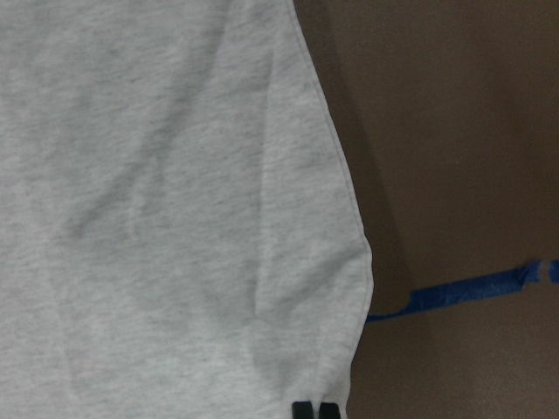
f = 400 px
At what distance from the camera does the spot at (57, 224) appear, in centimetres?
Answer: approximately 18.6 cm
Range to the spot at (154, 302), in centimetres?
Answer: approximately 18.3 cm
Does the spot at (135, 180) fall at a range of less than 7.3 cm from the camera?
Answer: no
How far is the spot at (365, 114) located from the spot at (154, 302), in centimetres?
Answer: approximately 12.6 cm
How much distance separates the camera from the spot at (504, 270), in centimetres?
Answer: approximately 17.3 cm
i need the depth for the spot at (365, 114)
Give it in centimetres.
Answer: approximately 17.5 cm
